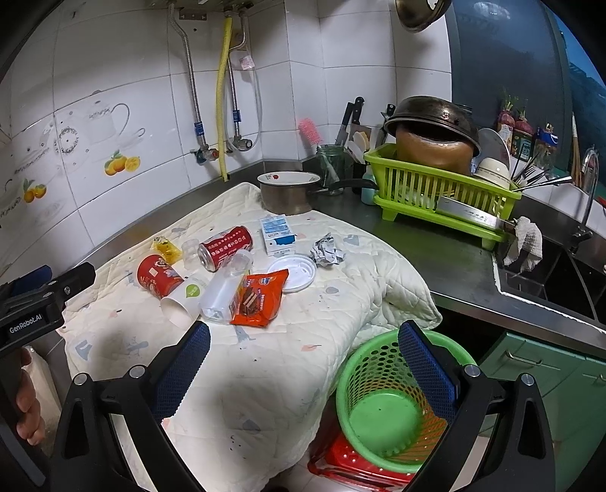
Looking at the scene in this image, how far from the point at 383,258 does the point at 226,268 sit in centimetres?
31.0

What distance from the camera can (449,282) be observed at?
0.41 m

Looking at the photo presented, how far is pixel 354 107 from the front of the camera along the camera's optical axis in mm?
719

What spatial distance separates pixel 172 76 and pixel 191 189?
1.150ft

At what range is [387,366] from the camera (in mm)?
441

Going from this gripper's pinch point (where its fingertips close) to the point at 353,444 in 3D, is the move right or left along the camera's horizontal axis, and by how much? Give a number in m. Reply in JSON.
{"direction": "right", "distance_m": 0.072}

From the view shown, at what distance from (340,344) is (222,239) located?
308 mm

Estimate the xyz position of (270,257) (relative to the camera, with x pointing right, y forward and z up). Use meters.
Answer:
(-0.068, 0.499, -0.001)

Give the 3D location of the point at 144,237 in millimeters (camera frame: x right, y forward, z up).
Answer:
(-405, 501, 51)

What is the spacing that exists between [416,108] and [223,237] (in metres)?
0.54

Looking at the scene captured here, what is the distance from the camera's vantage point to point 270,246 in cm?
48.8

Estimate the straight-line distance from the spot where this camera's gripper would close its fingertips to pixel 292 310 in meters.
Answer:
0.25

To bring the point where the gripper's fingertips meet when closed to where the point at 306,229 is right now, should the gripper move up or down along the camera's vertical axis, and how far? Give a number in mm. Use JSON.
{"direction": "up", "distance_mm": 106}

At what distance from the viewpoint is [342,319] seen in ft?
1.17

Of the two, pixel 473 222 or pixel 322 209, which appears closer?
pixel 473 222

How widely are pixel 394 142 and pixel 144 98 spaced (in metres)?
0.81

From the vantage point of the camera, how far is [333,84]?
71.0 cm

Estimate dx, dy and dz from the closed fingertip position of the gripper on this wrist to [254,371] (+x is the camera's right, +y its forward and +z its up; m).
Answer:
(-0.066, 0.162, -0.121)

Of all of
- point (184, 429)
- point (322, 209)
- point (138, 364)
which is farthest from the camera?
point (322, 209)

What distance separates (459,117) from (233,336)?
0.65 meters

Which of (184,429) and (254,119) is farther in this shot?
(254,119)

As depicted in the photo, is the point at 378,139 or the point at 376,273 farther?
the point at 378,139

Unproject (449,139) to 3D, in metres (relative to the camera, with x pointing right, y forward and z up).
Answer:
(0.337, 0.403, 0.270)

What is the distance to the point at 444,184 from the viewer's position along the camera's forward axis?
0.46 meters

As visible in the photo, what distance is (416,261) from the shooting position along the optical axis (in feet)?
1.53

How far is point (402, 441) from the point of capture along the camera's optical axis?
15.53 inches

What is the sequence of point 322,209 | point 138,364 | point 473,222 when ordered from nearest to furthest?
point 138,364 → point 473,222 → point 322,209
